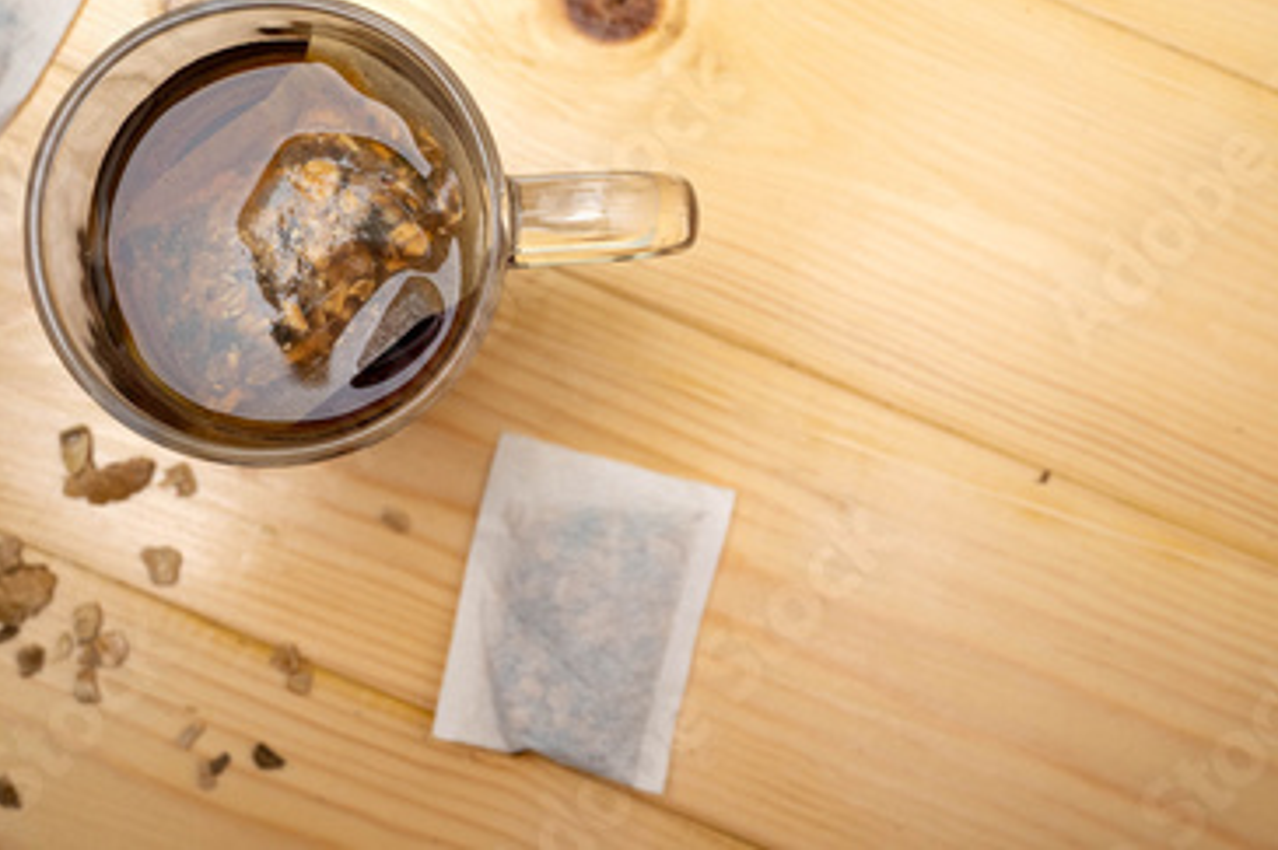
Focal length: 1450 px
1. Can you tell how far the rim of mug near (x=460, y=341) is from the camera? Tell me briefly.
Looks like 25.9 cm.
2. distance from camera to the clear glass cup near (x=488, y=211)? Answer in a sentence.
It's 25.7 cm away.
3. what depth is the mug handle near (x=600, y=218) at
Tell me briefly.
Looks like 25.6 cm.
